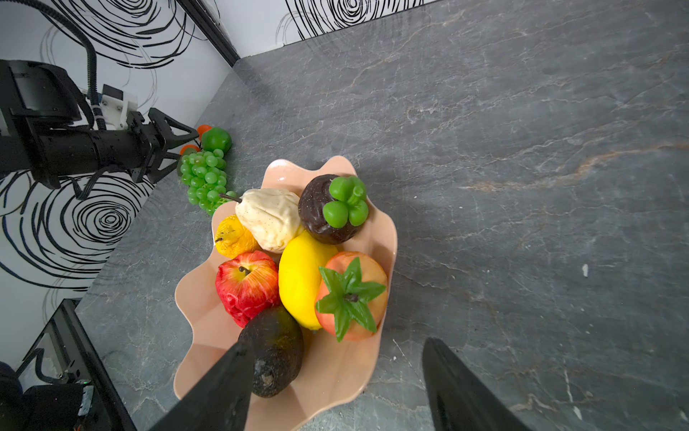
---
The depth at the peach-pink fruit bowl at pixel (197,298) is 10.8 inches.
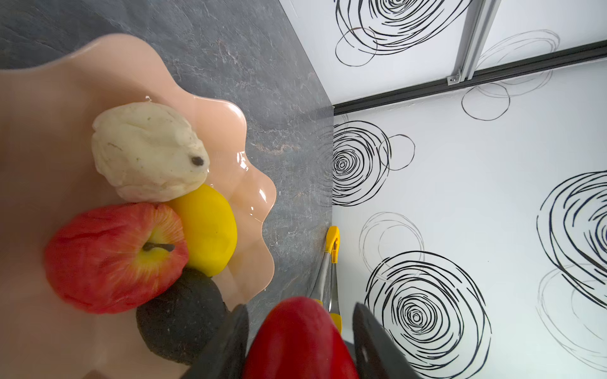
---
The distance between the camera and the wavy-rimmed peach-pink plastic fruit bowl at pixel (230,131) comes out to 8.8 inches.
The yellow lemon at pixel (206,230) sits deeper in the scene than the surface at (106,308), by 2.6 inches.
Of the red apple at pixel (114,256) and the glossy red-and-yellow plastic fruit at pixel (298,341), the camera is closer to the glossy red-and-yellow plastic fruit.
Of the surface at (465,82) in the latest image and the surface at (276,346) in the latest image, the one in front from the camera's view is the surface at (276,346) in the latest image.
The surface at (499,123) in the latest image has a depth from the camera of 24.6 inches.
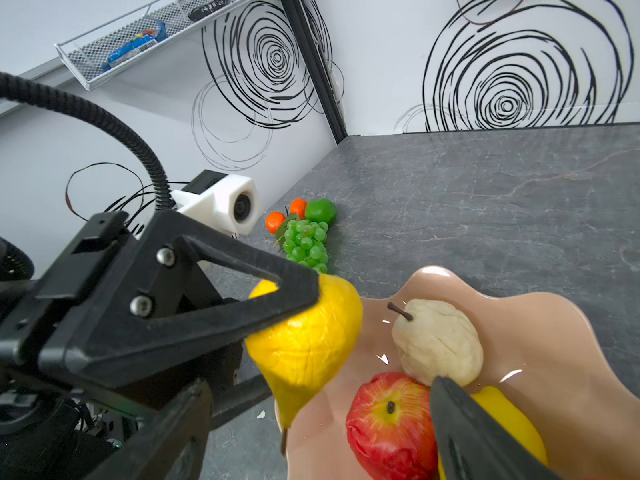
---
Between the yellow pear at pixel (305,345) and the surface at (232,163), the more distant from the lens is the surface at (232,163).
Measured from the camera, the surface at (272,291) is 4.4 inches away.
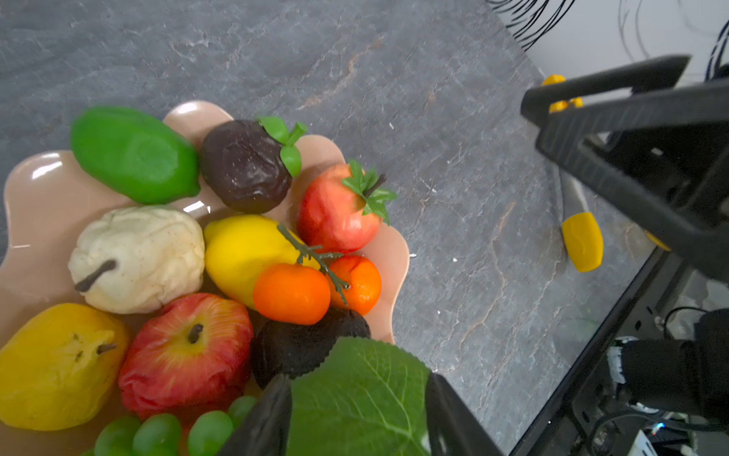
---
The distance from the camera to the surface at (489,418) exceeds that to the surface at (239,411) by 4.8 inches.
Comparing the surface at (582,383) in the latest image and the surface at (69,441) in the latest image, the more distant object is the surface at (582,383) in the latest image.
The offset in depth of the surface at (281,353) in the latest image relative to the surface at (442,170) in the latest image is -7.1 inches.
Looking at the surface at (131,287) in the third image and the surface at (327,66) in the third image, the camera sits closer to the surface at (131,287) in the third image.
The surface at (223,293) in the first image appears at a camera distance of 9.0 inches.
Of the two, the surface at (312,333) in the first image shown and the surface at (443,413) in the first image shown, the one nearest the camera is the surface at (443,413) in the first image shown.
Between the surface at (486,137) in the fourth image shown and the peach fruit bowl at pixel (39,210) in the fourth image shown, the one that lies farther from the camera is the surface at (486,137) in the fourth image shown.
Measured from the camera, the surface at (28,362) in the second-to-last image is 3.4 inches away.
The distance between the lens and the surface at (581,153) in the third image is 14.5 inches.
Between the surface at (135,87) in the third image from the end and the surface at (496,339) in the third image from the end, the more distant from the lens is the surface at (496,339) in the third image from the end.
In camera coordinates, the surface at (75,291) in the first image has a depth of 22.0 inches.
